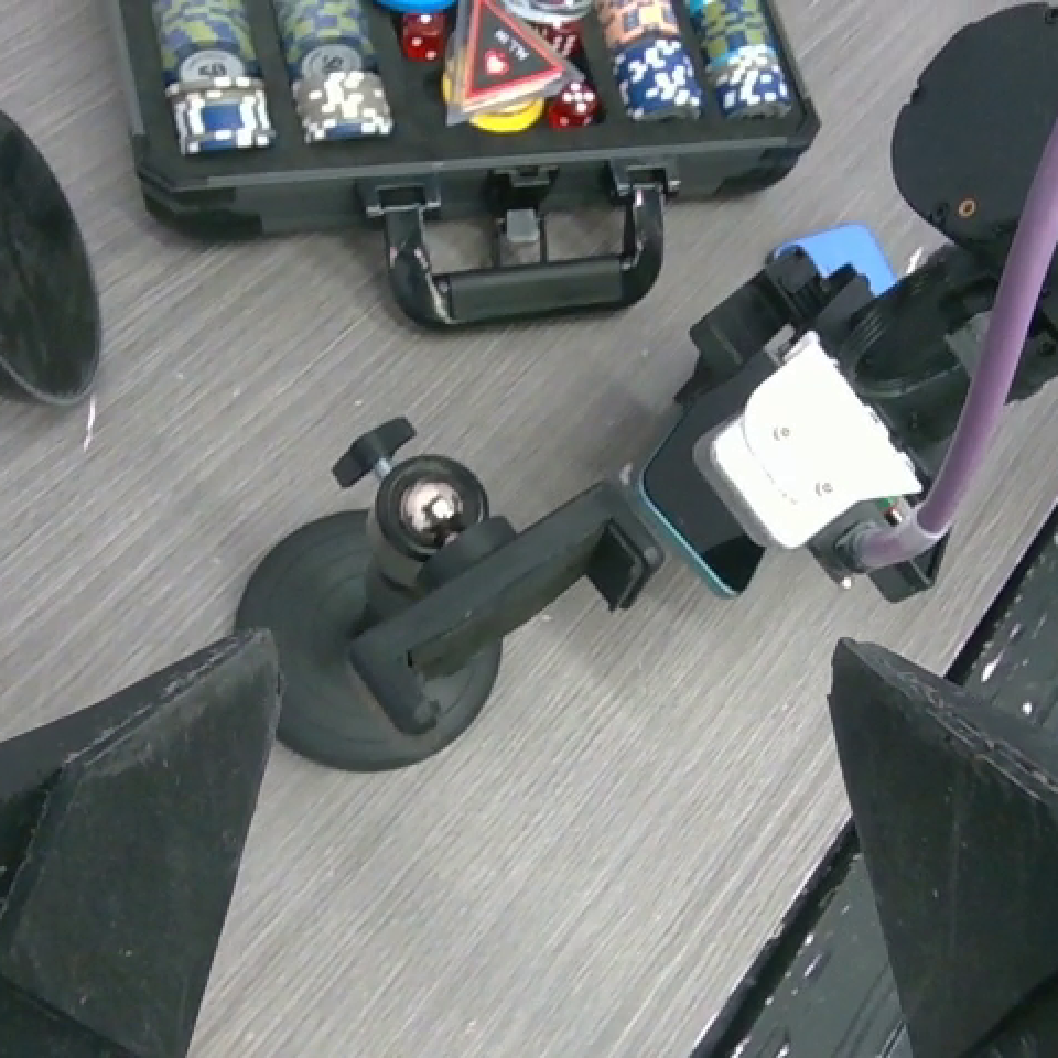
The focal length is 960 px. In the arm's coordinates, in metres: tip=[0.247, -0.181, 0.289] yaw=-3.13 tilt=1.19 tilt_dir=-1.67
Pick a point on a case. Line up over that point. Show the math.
Case: pixel (452, 170)
Going straight down, the gripper lands at: (392, 763)
Gap right in the picture ≈ 0.010 m
Gap up in the picture ≈ 0.256 m
Picture right, in the arm's axes = (cos(yaw), sin(yaw)) = (cos(-3.13), sin(-3.13)) = (-1.000, -0.012)
Picture up, in the arm's axes = (-sin(yaw), cos(yaw)) = (0.012, -1.000)
Move = gap right × picture right + gap up × picture up = 0.010 × (-1.000, -0.012) + 0.256 × (0.012, -1.000) = (-0.007, -0.256) m
Goal = tip + move = (0.247, -0.181) + (-0.007, -0.256) = (0.240, -0.437) m
Distance to move = √((-0.007)² + (-0.256)²) = 0.256 m
Lined up before the move (within 0.02 m)? 0.256 ≥ 0.02, so no
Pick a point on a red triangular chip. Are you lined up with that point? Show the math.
Red triangular chip: pixel (510, 65)
Going straight down, the gripper lands at: (392, 763)
Gap right in the picture ≈ 0.035 m
Gap up in the picture ≈ 0.318 m
Picture right, in the arm's axes = (cos(yaw), sin(yaw)) = (cos(-3.13), sin(-3.13)) = (-1.000, -0.012)
Picture up, in the arm's axes = (-sin(yaw), cos(yaw)) = (0.012, -1.000)
Move = gap right × picture right + gap up × picture up = 0.035 × (-1.000, -0.012) + 0.318 × (0.012, -1.000) = (-0.031, -0.318) m
Goal = tip + move = (0.247, -0.181) + (-0.031, -0.318) = (0.216, -0.499) m
Distance to move = √((-0.031)² + (-0.318)²) = 0.320 m
Lined up (within 0.02 m)? 0.320 ≥ 0.02, so no
